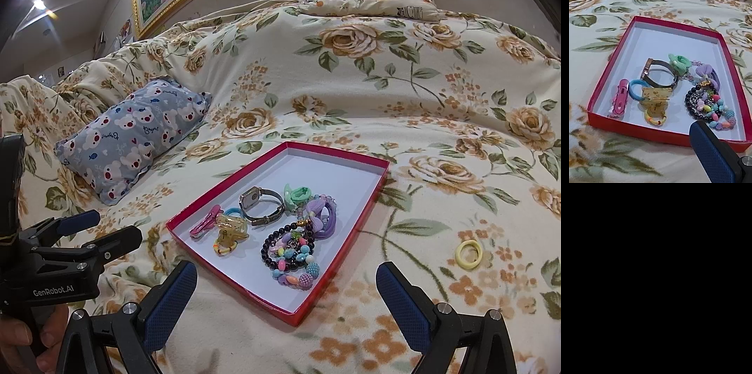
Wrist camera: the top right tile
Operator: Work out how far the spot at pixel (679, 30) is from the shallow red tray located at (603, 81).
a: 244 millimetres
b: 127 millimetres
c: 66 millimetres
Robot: a
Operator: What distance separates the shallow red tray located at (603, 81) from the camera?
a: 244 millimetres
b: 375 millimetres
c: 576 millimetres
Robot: a
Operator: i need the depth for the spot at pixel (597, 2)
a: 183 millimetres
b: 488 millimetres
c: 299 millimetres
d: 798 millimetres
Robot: b
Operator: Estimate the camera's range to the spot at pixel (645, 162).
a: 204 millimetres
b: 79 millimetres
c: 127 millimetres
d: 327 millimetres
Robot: a
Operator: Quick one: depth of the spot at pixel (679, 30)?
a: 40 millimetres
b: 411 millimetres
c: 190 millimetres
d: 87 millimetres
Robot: b
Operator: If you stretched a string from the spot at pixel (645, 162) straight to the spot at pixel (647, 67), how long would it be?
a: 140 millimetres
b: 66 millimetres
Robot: a
